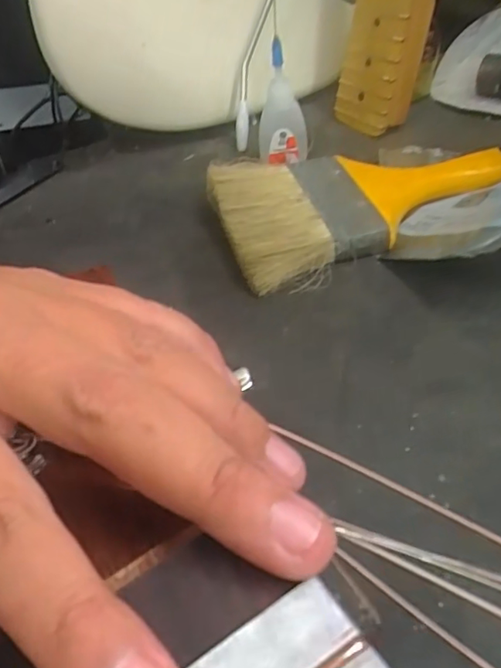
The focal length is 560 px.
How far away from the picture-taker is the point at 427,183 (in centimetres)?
36.4

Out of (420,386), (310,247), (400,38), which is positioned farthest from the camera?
(400,38)

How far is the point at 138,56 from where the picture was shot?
17.43 inches

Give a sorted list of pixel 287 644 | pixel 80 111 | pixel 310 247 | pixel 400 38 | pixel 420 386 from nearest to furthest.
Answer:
pixel 287 644 → pixel 420 386 → pixel 310 247 → pixel 400 38 → pixel 80 111

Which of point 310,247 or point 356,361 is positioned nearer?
point 356,361

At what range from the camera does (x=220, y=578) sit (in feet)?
0.343

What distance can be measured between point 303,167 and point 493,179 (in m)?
0.122

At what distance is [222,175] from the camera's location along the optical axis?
374mm

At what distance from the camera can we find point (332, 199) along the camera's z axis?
0.351 metres

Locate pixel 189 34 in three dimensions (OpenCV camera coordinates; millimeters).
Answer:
(-47, -232, 430)

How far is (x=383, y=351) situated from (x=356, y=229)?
0.081 meters

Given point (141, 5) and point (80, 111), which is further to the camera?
point (80, 111)

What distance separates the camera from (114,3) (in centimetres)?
40.2

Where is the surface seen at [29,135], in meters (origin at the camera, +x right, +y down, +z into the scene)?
(-0.185, -0.166, 0.460)

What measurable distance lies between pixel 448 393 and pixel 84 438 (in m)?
0.200

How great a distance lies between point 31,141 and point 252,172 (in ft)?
0.693

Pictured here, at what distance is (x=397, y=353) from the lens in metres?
0.284

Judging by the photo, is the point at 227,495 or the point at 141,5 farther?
the point at 141,5

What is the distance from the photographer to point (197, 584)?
0.344ft

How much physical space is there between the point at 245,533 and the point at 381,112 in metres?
0.395

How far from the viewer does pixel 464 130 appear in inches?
17.64

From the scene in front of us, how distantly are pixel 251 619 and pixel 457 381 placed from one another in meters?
0.197

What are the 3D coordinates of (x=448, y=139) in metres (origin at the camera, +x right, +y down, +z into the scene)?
(0.156, -0.153, 0.444)
